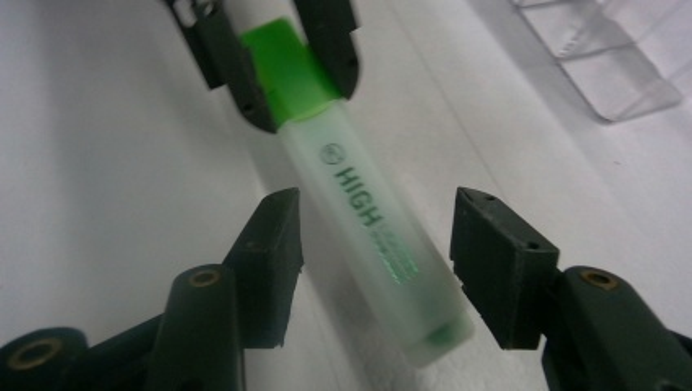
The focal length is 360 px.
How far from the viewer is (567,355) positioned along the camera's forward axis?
62 mm

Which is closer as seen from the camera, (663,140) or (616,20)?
(663,140)

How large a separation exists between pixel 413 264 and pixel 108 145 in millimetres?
130

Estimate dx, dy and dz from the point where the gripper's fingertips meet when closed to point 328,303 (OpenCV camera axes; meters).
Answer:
(-0.015, 0.033, 0.016)

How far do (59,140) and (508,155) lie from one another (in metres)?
0.192

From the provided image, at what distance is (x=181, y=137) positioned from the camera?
0.490ft

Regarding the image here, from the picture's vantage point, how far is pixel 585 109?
180 millimetres

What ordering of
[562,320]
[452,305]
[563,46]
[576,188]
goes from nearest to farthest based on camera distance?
[562,320], [452,305], [576,188], [563,46]

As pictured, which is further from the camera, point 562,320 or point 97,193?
point 97,193

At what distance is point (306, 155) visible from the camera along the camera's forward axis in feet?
0.356

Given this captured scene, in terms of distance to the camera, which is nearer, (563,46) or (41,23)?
(41,23)

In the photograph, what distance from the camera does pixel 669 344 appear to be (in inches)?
2.00

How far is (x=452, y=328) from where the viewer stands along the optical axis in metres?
0.093

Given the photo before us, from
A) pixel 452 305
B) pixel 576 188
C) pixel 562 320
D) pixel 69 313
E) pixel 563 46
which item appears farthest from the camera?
pixel 563 46

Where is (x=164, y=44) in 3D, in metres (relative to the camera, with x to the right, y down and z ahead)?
(-0.087, -0.072, 0.168)

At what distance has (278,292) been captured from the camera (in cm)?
7.2

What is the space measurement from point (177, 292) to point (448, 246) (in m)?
0.106

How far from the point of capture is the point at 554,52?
192mm

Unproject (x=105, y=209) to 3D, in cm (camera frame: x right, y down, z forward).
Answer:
(-9.1, 0.5, 13.4)

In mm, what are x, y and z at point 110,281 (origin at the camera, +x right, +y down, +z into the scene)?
(-83, 30, 124)

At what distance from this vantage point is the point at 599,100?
0.182 meters

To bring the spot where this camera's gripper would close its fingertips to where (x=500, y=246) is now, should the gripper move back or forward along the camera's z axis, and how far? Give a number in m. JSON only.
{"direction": "back", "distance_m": 0.037}

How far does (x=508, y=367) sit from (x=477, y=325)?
0.017 metres

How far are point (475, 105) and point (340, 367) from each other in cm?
13.3

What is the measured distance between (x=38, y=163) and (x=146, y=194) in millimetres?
44

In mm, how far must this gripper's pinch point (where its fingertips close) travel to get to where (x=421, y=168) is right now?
53

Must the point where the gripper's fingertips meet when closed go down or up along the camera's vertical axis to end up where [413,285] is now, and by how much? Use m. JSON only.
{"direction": "down", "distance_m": 0.020}
